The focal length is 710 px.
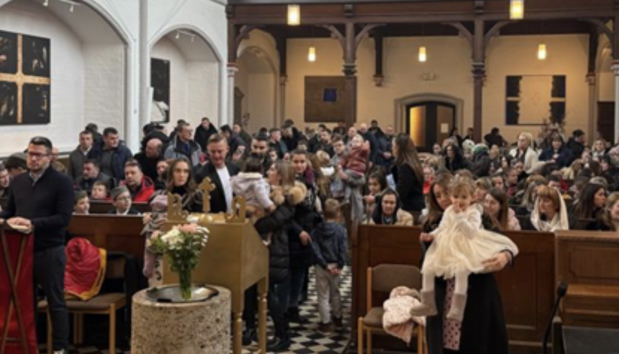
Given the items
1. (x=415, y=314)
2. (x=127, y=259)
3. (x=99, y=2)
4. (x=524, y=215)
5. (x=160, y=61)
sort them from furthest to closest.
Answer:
1. (x=160, y=61)
2. (x=99, y=2)
3. (x=524, y=215)
4. (x=127, y=259)
5. (x=415, y=314)

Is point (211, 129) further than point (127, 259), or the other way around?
point (211, 129)

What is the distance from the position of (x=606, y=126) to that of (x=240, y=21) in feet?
33.1

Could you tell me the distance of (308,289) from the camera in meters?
8.16

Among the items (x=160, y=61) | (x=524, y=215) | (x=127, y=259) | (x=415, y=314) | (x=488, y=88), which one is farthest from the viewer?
(x=488, y=88)

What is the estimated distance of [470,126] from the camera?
2018 centimetres

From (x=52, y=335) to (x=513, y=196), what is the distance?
6.20 metres

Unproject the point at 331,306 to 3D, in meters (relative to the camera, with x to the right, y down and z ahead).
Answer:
(0.21, 1.20, 6.75)

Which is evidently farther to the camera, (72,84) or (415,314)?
(72,84)

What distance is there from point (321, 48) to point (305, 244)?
51.4ft

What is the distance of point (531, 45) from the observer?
1965cm

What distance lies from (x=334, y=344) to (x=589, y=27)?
1521 cm

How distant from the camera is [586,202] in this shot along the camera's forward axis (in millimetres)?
5941

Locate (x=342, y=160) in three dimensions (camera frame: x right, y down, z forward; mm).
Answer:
(474, -241, 10262)

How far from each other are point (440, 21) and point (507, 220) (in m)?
10.9

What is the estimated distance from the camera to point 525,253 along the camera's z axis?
18.1 feet

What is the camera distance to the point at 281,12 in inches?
651

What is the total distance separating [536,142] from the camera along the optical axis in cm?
1795

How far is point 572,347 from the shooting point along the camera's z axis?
121 inches

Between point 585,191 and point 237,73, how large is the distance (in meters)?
16.1

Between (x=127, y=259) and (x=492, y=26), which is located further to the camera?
(x=492, y=26)

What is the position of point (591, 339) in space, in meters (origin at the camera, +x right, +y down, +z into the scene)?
(1.24, 0.71, 3.15)

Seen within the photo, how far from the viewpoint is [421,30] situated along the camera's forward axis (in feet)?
63.4
